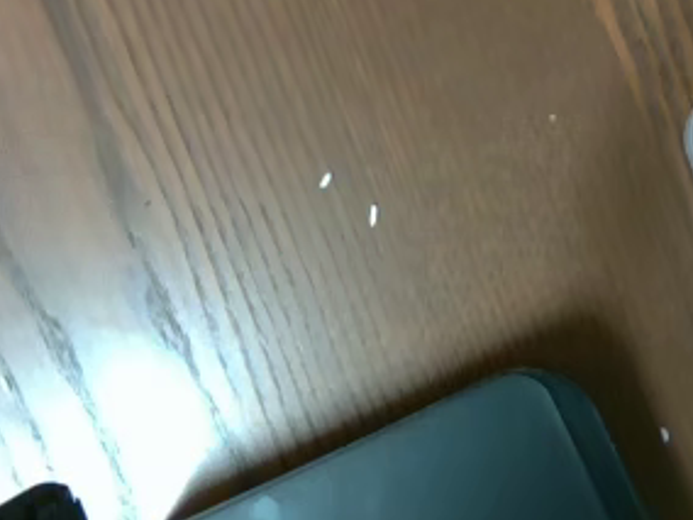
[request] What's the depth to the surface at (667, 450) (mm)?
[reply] Approximately 286 mm.
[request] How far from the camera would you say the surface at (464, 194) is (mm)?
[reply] Approximately 291 mm.
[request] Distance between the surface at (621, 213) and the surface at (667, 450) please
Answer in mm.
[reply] Approximately 90 mm.
